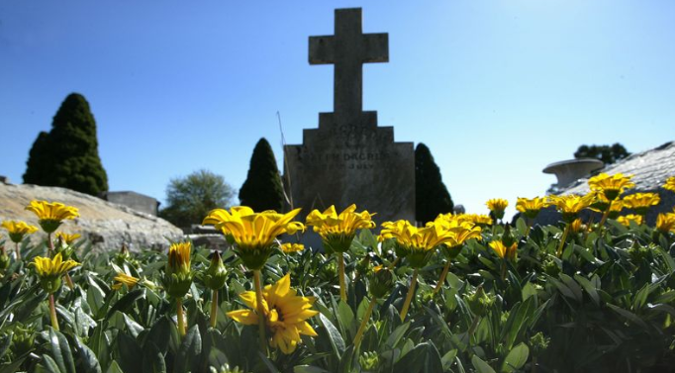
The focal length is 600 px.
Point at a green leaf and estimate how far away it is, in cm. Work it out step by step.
Position in the image: (333, 335)
Edge pixels: (322, 314), (341, 354)
Span in the image = sqrt((341 - 322)**2 + (354 - 314)**2) = 44 px
Actual span ~ 3.5 cm
Distance from the camera = focal length * actual span / span in the image = 600 * 3.5 / 44 = 47.7 cm
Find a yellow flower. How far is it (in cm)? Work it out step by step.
Position in the image: (253, 232)
Edge pixels: (204, 223), (303, 230)
Span in the image = sqrt((303 - 204)**2 + (230 - 223)**2) = 99 px
Actual span ~ 7.3 cm
Distance from the camera = focal length * actual span / span in the image = 600 * 7.3 / 99 = 44.2 cm
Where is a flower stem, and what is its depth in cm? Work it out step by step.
Position in the image: (260, 311)
Edge pixels: (255, 269), (264, 353)
Span in the image = sqrt((264 - 255)**2 + (353 - 269)**2) = 84 px
Actual span ~ 6.4 cm
Distance from the camera = focal length * actual span / span in the image = 600 * 6.4 / 84 = 45.7 cm
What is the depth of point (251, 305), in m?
0.458
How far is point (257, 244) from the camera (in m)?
0.443
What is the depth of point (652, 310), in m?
0.541
